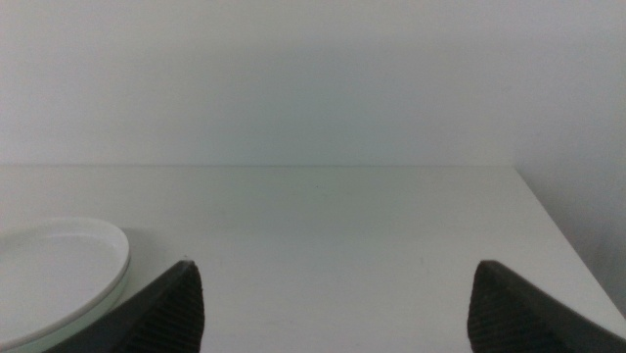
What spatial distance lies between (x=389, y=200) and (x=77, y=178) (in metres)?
0.443

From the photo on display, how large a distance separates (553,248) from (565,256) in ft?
0.049

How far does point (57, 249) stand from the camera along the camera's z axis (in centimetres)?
47.4

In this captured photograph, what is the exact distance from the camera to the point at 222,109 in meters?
0.633

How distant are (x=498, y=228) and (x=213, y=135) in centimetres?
40.2

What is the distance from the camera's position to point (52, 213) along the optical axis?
55.0cm

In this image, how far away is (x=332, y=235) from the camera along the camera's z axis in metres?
0.484

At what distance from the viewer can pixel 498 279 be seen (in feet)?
0.340

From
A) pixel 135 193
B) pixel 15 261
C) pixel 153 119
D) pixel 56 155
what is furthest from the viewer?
pixel 56 155

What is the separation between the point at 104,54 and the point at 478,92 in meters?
0.513

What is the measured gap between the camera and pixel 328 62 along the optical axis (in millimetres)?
596

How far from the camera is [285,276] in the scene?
42.5 cm

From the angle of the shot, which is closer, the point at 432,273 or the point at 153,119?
the point at 432,273

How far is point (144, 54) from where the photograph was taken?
2.004ft

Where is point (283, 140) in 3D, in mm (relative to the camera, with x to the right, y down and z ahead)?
(-34, -55, 644)

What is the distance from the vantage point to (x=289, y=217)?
0.520 m

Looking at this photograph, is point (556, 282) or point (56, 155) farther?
point (56, 155)

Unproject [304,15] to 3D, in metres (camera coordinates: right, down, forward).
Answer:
(-0.002, -0.211, 0.576)

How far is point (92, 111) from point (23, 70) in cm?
10.9

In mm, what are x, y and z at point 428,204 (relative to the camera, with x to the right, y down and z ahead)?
(150, 31, 542)

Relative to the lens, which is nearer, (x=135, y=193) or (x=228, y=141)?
(x=135, y=193)

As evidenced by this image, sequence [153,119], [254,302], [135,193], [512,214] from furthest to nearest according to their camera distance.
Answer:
[153,119] > [135,193] > [512,214] > [254,302]

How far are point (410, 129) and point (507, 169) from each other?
0.147m
